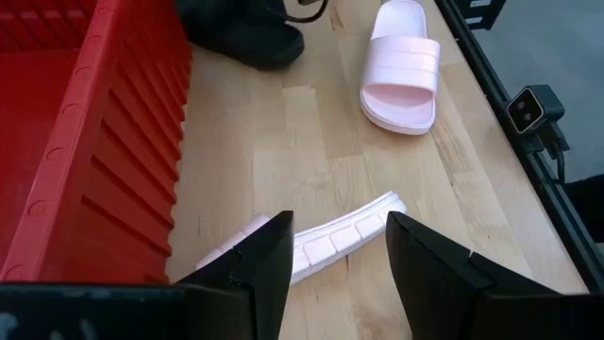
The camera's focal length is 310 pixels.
Q1. With depth held fixed, what translation aligns the gripper with the pink slide at (399, 84) (cm)? Tell me briefly.
A1. Roughly 10.9 cm to the right and 2.9 cm up.

Q2. Determine the displacement, expressed in the gripper frame, that brings the fingertips to the bin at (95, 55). Measure in cm. Reply in plain English.
A2. Approximately 15.5 cm to the left, 6.0 cm up and 12.7 cm forward.

Q3. From the tips of the fingers, how far forward along the approach axis is the pink slide at (399, 84) (cm)? Tell me briefly.
A3. 30.4 cm.

